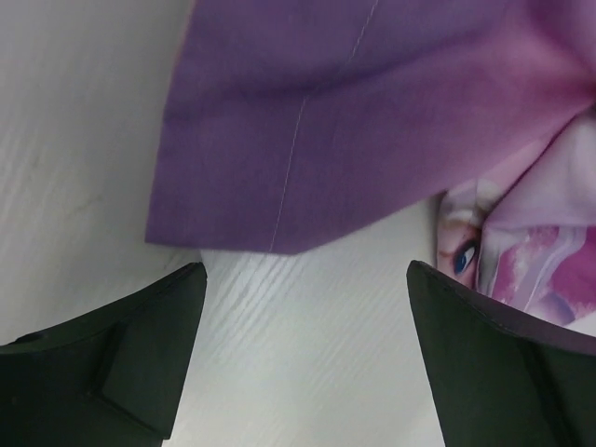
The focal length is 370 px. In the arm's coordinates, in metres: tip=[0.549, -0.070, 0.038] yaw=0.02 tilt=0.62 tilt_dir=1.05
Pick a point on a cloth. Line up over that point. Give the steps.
Cloth: at (518, 225)
Where the gripper would land: (296, 259)
Error right in the image ~ 0.119 m
Error up in the image ~ 0.003 m
Image right, in the arm's axes = (cos(yaw), sin(yaw)) = (cos(0.02), sin(0.02)) = (1.000, 0.020)
Image up, in the arm's axes = (-sin(yaw), cos(yaw)) = (-0.020, 1.000)
Move = error right * image right + error up * image up = 0.119 * (1.000, 0.020) + 0.003 * (-0.020, 1.000) = (0.119, 0.005) m
Goal = tip + move = (0.549, -0.070) + (0.119, 0.005) = (0.668, -0.065) m
Distance to move = sqrt(0.119**2 + 0.005**2) = 0.119 m
Lined up to begin with (within 0.02 m)? 0.119 >= 0.02, so no
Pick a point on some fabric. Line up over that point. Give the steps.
Fabric: at (318, 116)
Where the gripper would land: (296, 259)
Error right in the image ~ 0.008 m
Error up in the image ~ 0.061 m
Image right, in the arm's axes = (cos(yaw), sin(yaw)) = (cos(0.02), sin(0.02)) = (1.000, 0.020)
Image up, in the arm's axes = (-sin(yaw), cos(yaw)) = (-0.020, 1.000)
Move = error right * image right + error up * image up = 0.008 * (1.000, 0.020) + 0.061 * (-0.020, 1.000) = (0.007, 0.061) m
Goal = tip + move = (0.549, -0.070) + (0.007, 0.061) = (0.556, -0.009) m
Distance to move = sqrt(0.007**2 + 0.061**2) = 0.061 m
Lined up to begin with (within 0.02 m)? 0.061 >= 0.02, so no
